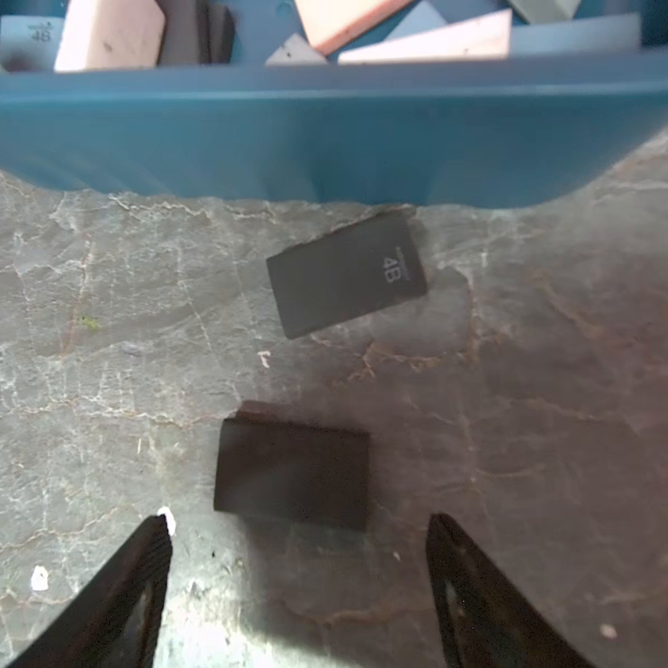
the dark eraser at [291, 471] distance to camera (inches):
4.2
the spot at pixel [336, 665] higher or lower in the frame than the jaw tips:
lower
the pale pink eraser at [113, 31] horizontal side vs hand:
left
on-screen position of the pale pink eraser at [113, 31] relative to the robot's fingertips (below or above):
above
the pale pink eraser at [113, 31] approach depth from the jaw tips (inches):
2.4
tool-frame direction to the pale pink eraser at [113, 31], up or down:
up
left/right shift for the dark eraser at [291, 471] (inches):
0.1 left
